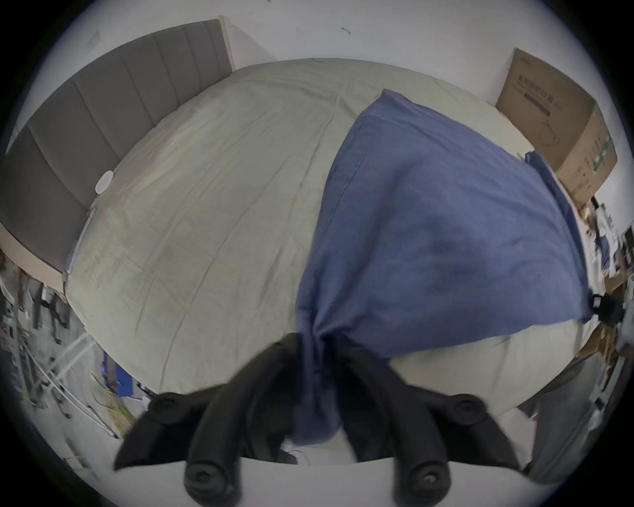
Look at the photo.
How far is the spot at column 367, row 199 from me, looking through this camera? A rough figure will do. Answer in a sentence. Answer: The spot at column 367, row 199 is at a depth of 16 cm.
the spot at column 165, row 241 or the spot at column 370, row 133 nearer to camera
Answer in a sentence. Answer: Between the spot at column 370, row 133 and the spot at column 165, row 241, the nearer to the camera turns out to be the spot at column 165, row 241.
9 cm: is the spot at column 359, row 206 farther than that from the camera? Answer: yes
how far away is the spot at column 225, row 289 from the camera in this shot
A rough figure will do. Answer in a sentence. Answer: From the viewpoint of this photo, the spot at column 225, row 289 is 13 cm away.
